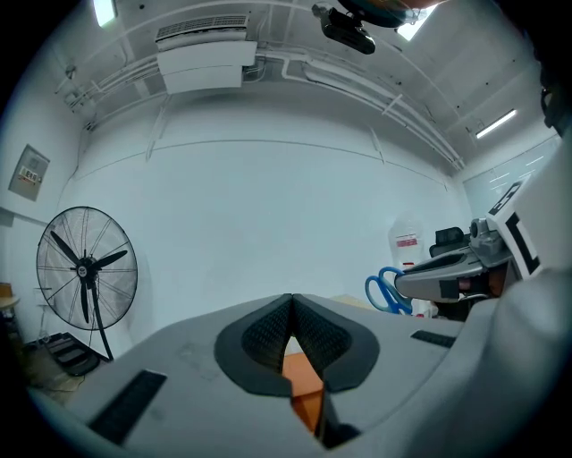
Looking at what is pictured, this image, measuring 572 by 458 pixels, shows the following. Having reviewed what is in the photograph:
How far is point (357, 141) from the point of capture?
135.3 centimetres

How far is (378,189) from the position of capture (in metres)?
1.249

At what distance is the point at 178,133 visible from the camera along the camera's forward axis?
907 mm

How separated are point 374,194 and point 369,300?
0.994 m

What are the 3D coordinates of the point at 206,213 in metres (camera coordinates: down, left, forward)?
(-0.101, 0.564, 0.843)

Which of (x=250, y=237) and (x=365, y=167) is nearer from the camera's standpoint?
(x=250, y=237)

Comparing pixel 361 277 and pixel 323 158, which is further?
pixel 323 158

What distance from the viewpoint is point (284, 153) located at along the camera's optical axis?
3.542ft

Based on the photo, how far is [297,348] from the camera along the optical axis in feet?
1.226

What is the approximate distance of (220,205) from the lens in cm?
87.5

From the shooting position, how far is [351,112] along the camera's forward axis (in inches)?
60.30

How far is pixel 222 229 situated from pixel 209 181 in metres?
0.389

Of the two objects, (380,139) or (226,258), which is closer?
(226,258)

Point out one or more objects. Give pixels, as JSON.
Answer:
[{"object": "scissors", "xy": [385, 291]}]

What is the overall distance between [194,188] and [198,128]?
678mm

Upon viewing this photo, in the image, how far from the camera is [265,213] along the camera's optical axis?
934mm

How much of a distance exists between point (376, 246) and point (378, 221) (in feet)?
0.809

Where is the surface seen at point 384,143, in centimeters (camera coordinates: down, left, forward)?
(-122.2, -138.4, 151.7)
